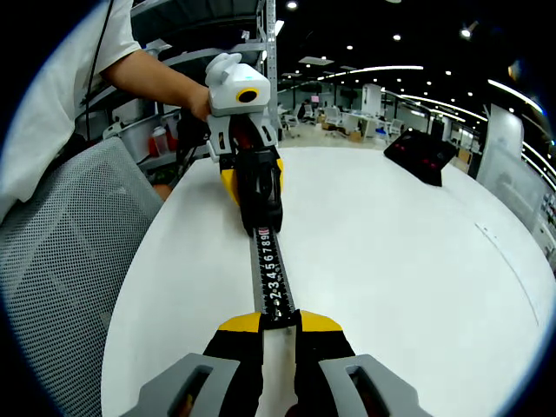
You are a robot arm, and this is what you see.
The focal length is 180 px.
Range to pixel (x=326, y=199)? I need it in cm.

Around 27.0 cm.

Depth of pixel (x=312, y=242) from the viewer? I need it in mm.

Around 196 mm.

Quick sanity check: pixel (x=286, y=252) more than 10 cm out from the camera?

Yes.

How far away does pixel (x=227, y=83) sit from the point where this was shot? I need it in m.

Around 0.153 m.

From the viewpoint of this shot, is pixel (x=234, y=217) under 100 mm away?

No.

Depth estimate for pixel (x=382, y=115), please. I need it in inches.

Around 167.2 in.

